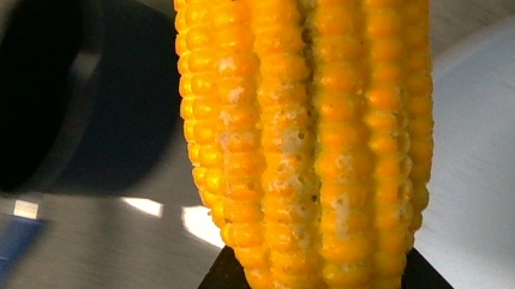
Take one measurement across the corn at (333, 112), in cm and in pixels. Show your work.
Physical span ≈ 4.1 cm
Edges: (184, 116), (430, 111)
Apparent span = √((430 − 184)² + (116 − 111)²) = 246 px
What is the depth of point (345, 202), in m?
0.071
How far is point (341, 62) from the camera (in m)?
0.071
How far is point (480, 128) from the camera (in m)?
0.204
